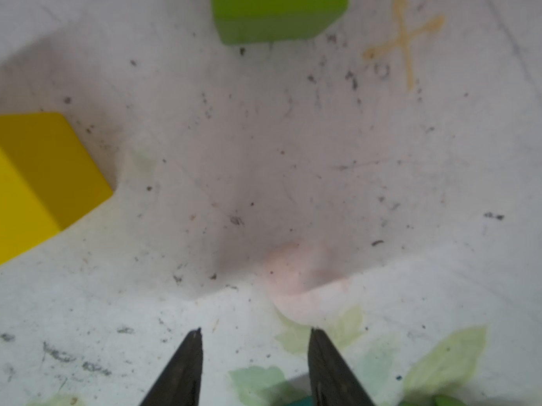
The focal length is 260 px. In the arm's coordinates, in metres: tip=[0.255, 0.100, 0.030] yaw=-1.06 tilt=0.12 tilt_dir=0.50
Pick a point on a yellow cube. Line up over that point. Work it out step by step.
Yellow cube: at (9, 180)
Going straight down, the gripper lands at: (252, 303)
Gap right in the picture ≈ -0.059 m
Gap up in the picture ≈ 0.062 m
Picture right, in the arm's axes = (cos(yaw), sin(yaw)) = (cos(-1.06), sin(-1.06)) = (0.489, -0.872)
Picture up, in the arm's axes = (-sin(yaw), cos(yaw)) = (0.872, 0.489)
Move = gap right × picture right + gap up × picture up = -0.059 × (0.489, -0.872) + 0.062 × (0.872, 0.489) = (0.025, 0.082) m
New position = tip + move = (0.255, 0.100) + (0.025, 0.082) = (0.280, 0.182) m
Length of the move = √(0.025² + 0.082²) = 0.086 m
Lined up already (within 0.02 m)? 0.086 ≥ 0.02, so no
